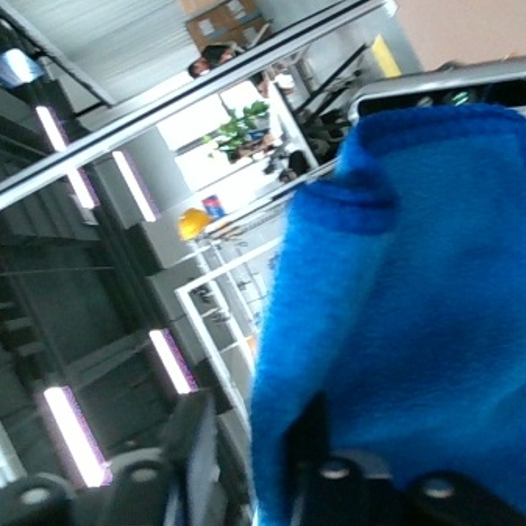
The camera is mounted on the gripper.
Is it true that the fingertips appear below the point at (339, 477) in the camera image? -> No.
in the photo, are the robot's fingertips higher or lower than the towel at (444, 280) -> In the photo, the robot's fingertips appear lower than the towel at (444, 280).
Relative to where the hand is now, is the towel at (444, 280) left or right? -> Relative to the end effector, the towel at (444, 280) falls on the right.
